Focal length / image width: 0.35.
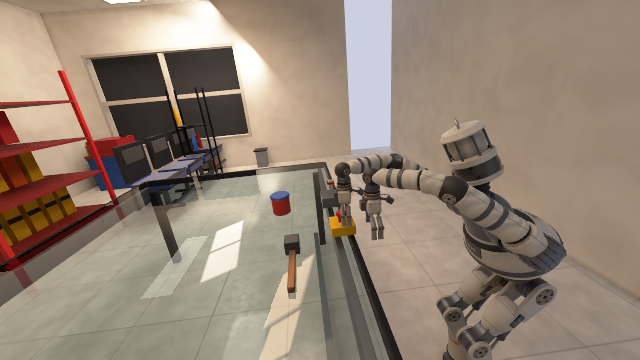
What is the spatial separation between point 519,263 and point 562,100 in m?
1.815

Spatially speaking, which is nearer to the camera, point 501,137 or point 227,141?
point 501,137

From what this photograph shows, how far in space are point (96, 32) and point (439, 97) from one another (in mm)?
6102

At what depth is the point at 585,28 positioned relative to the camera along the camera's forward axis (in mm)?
1672

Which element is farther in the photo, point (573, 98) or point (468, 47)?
point (468, 47)

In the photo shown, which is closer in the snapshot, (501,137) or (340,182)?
(340,182)

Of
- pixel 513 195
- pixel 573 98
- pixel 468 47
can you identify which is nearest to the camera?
pixel 573 98

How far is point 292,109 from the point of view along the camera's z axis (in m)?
5.193

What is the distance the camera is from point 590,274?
1.786 meters

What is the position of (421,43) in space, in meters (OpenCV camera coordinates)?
(1.603, -2.156, 3.831)

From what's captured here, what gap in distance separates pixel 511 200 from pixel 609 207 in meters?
0.801

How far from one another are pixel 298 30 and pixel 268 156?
8.550 ft

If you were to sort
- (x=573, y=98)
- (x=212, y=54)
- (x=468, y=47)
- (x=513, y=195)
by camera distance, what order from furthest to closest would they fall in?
(x=212, y=54), (x=468, y=47), (x=513, y=195), (x=573, y=98)

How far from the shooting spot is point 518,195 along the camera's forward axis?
7.749 ft

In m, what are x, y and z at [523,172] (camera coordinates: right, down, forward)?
(1.912, -0.070, 2.279)

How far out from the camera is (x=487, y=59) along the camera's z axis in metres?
2.554

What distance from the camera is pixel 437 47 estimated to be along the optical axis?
3.417 meters

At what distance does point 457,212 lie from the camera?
1004 mm

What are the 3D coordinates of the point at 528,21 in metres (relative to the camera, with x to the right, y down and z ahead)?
(1.777, -1.351, 2.067)

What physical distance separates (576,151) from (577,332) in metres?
1.245

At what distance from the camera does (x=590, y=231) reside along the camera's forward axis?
1.781 metres

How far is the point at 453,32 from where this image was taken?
304.3 centimetres

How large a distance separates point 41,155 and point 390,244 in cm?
571.5
